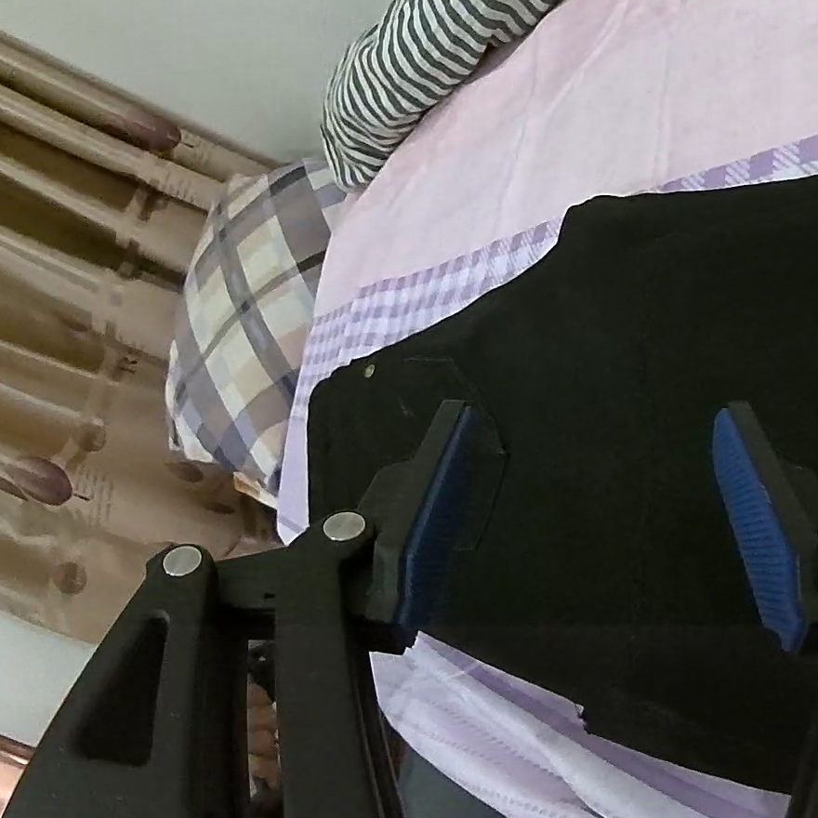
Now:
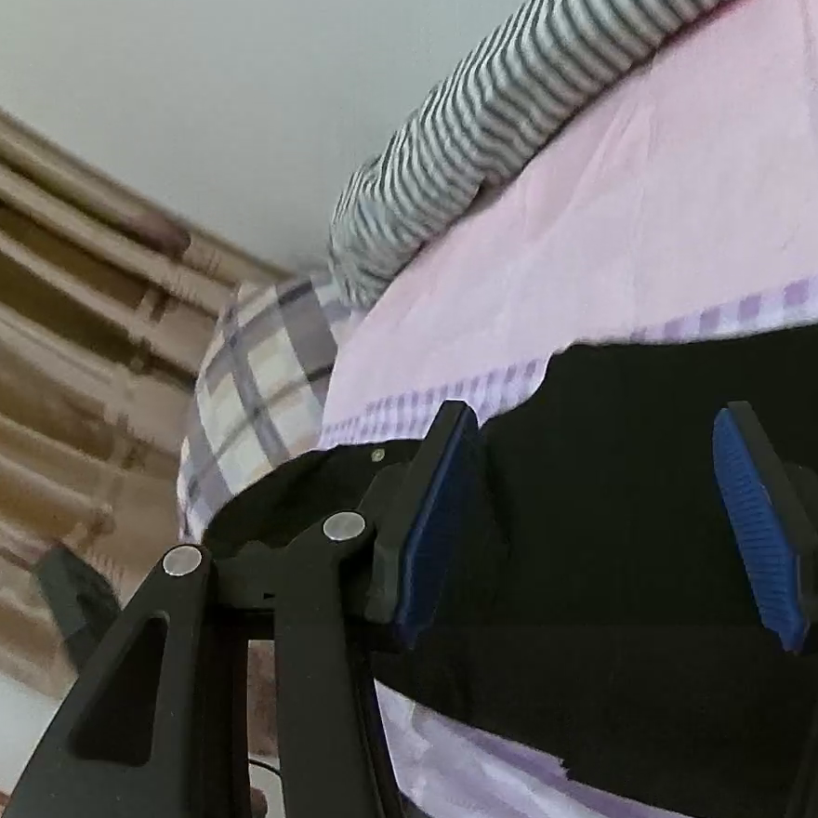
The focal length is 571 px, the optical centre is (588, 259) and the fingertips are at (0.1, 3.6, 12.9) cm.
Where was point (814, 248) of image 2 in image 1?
out of view
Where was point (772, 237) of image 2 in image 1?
out of view
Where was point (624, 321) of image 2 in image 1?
[656, 170]
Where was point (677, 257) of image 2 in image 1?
[719, 102]
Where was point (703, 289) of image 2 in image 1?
[752, 132]
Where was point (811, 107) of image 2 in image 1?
out of view
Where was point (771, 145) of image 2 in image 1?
out of view
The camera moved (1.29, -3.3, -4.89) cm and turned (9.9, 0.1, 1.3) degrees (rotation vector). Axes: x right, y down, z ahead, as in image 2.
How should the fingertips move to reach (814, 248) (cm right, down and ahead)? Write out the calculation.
Match in image 1: out of view, so can't triangulate
Depth ≈ 25.9 cm
Right of the camera ≈ 10.9 cm
Down from the camera ≈ -0.5 cm
Offset = (right, down, depth) - fingertips = (10.9, -0.5, 25.9) - (0.1, 3.6, 12.9) = (10.8, -4.1, 13.0) cm
Between the fingers? no
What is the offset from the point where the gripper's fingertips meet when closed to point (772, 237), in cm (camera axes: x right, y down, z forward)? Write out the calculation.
Match in image 1: out of view, so can't triangulate
Depth ≈ 28.4 cm
Right of the camera ≈ 9.5 cm
Down from the camera ≈ -1.1 cm
Offset = (right, down, depth) - fingertips = (9.5, -1.1, 28.4) - (0.1, 3.6, 12.9) = (9.4, -4.7, 15.5) cm
Between the fingers? no
